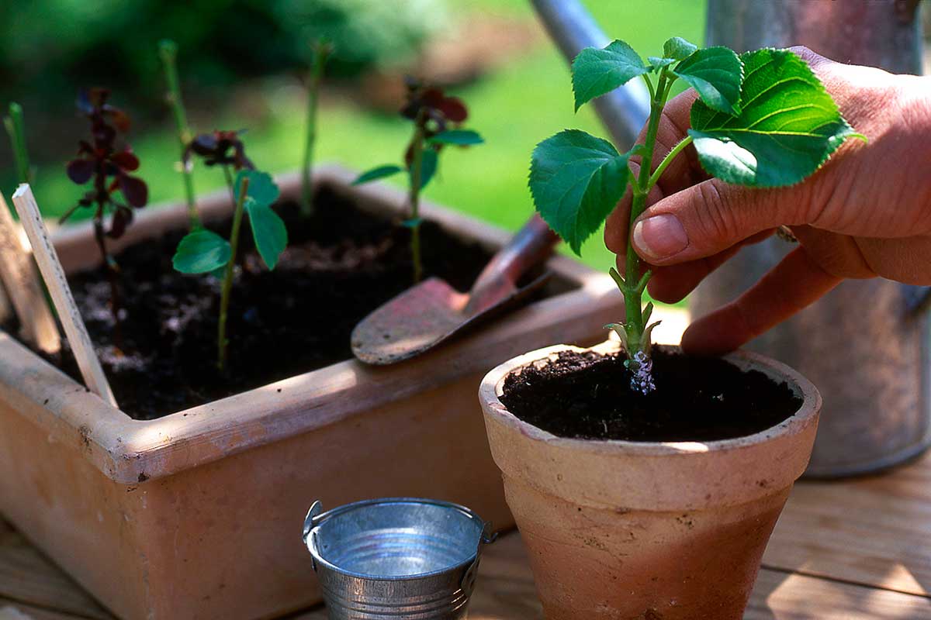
Input: Please tell me how long the pot rim at pixel (652, 449) is. No need to be exact.
Output: Approximately 13cm
Input: which one is more distant the pot rim at pixel (652, 449) or the metal trowel at pixel (450, 304)
Output: The metal trowel
Input: Give me the longest visible dimension of the plant stem at pixel (635, 211). No need to be exact.
Output: Approximately 11cm
Input: Distance, the plant cutting at pixel (725, 138) to the metal trowel at pixel (450, 304)? No need to be exact.
Output: Approximately 24cm
Input: Range to the plant stem at pixel (635, 211)? No need to be exact.
Output: Approximately 68cm
